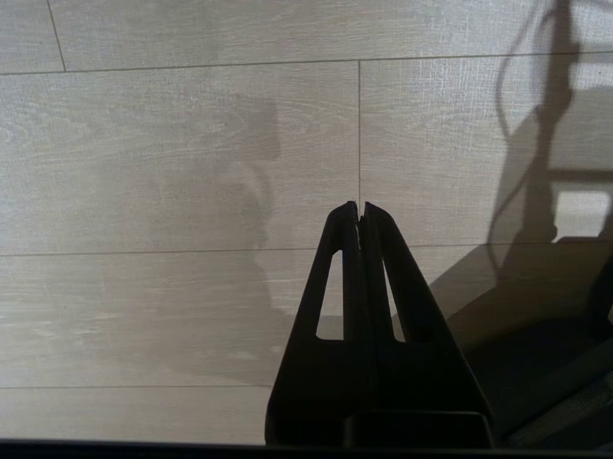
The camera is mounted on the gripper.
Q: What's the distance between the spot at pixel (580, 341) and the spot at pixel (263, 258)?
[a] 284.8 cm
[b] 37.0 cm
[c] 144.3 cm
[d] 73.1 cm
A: b
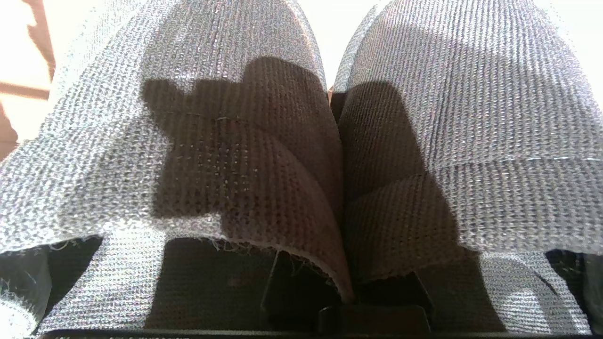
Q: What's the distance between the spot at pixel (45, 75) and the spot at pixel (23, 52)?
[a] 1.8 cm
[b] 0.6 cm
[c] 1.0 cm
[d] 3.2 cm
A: d
